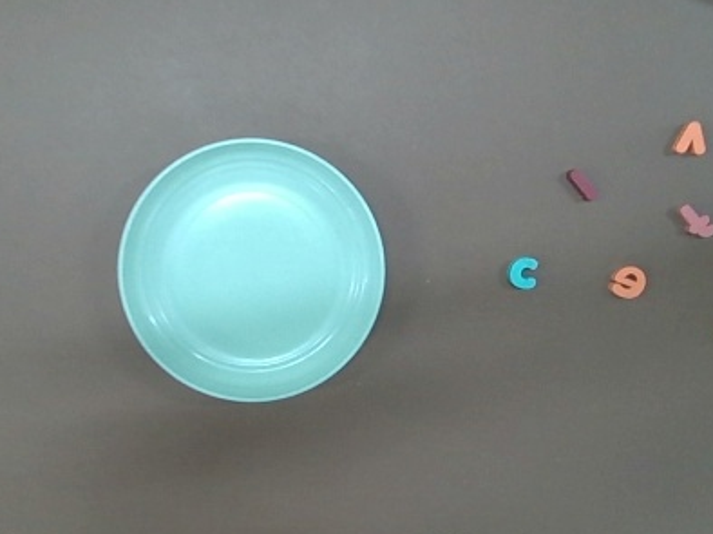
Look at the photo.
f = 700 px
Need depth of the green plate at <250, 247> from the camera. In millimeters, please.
538 mm or so.
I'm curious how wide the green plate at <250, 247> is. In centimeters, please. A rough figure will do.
Just about 20 cm.
